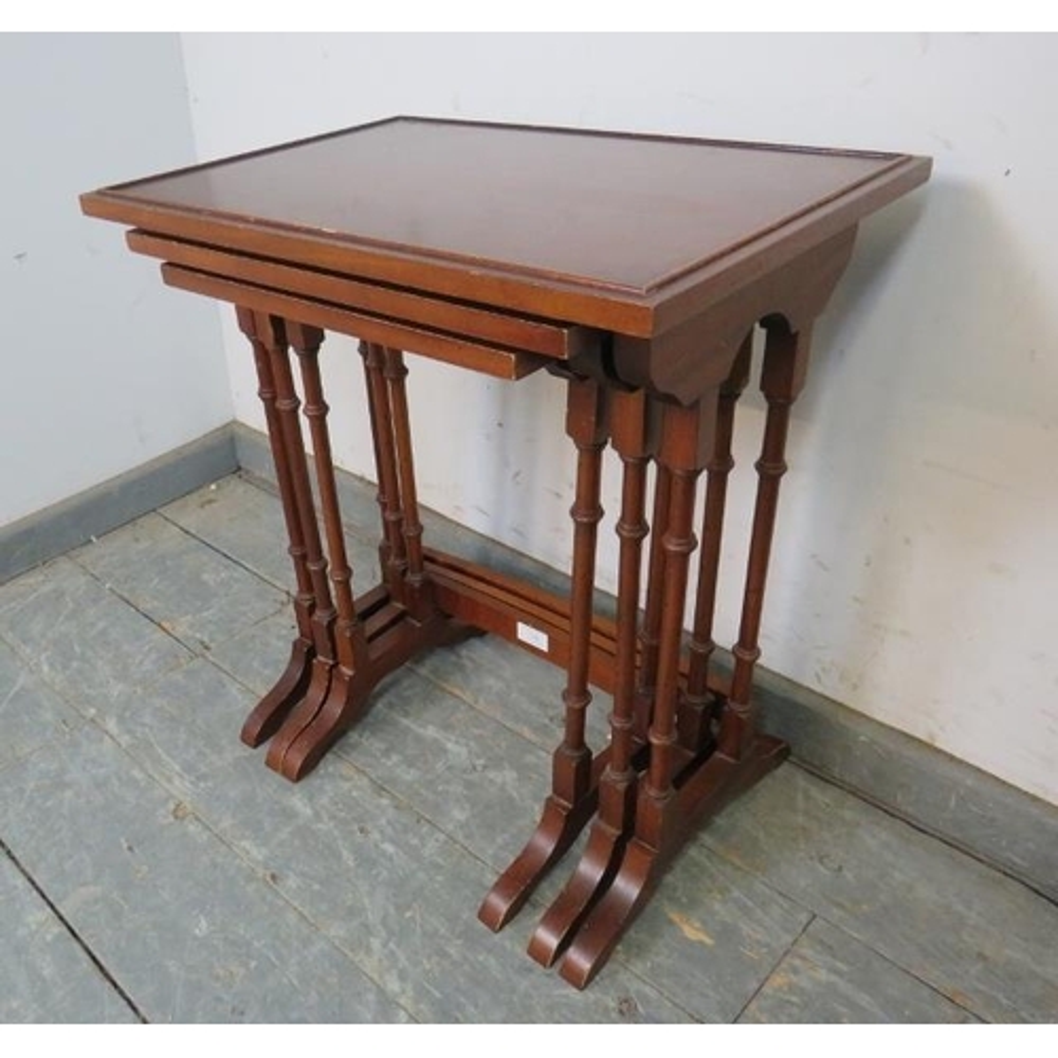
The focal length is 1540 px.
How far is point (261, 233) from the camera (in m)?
1.06
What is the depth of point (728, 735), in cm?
134.8
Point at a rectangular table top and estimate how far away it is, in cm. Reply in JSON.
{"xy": [521, 212], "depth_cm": 106.3}
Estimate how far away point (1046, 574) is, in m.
1.22
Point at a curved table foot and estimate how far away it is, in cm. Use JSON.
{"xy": [659, 858], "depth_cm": 126.3}
